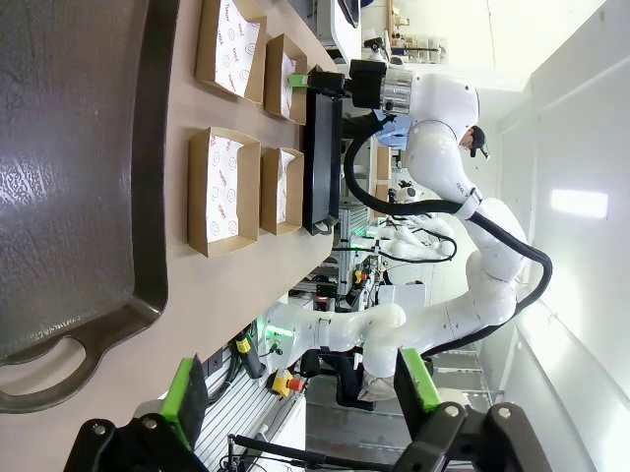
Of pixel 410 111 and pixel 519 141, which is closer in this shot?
pixel 410 111

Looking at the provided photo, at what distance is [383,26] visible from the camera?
155.02 inches

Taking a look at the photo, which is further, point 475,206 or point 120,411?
point 475,206

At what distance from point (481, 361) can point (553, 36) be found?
4.51 metres

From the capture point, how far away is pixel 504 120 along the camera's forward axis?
4121 millimetres

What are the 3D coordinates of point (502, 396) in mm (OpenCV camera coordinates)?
(2502, 1981, 3840)

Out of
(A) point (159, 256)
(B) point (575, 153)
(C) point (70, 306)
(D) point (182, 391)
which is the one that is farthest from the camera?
(B) point (575, 153)

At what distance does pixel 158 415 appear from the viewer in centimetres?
8.8

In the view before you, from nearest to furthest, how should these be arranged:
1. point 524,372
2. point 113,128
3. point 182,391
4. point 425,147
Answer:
point 182,391, point 113,128, point 425,147, point 524,372

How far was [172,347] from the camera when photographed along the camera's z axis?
1.219 ft

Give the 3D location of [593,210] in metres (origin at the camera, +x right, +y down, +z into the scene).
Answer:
(2.321, -0.263, 2.250)

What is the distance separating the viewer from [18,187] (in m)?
0.18

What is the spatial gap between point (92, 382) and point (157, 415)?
22.6 cm

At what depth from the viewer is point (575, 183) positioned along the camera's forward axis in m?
2.55

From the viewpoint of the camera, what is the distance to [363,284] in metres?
2.82

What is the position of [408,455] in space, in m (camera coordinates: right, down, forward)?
(0.025, 0.053, 0.076)

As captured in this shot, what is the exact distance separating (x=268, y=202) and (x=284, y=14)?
391mm

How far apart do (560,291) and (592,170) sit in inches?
45.84

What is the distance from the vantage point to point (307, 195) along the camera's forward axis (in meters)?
0.78

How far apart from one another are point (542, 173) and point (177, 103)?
403.6 centimetres

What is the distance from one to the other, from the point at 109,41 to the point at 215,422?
0.77 m

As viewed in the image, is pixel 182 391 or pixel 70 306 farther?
pixel 70 306

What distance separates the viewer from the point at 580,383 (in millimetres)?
2112
